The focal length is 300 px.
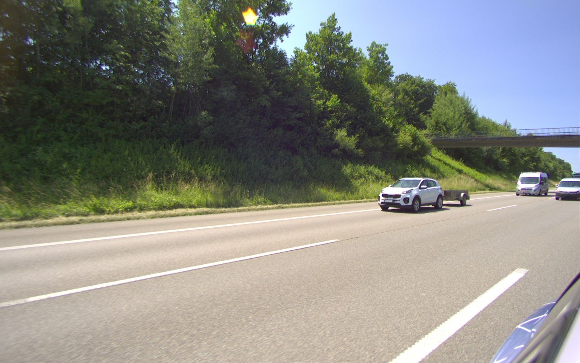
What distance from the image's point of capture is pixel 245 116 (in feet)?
78.7

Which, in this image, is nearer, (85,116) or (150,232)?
(150,232)

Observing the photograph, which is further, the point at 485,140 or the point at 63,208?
the point at 485,140

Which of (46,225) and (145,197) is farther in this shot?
(145,197)

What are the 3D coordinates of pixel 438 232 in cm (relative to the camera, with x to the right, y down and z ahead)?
(439, 151, 865)

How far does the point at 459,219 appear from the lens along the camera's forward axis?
11686 millimetres

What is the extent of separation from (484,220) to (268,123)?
17.3 metres

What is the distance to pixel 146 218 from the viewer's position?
11498 mm

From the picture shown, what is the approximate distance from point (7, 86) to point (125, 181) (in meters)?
7.86

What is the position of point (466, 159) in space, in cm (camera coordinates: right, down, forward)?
(3706, -361, 6152)

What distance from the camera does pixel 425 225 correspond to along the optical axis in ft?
32.4

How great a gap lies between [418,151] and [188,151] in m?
33.2

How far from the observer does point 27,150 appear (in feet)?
48.4

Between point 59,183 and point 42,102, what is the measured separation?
631 cm

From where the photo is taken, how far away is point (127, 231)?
8.63m

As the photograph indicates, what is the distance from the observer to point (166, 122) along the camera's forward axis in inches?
790

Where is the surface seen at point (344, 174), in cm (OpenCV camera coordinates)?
(528, -29, 2731)

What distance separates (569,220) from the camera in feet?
37.5

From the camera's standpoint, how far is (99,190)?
14051 millimetres

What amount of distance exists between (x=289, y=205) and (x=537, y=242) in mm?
10828

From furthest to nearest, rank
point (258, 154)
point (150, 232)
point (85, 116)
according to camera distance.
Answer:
point (258, 154) > point (85, 116) > point (150, 232)

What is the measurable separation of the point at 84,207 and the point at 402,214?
1331cm

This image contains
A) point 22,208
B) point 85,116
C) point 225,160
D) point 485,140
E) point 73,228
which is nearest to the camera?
point 73,228
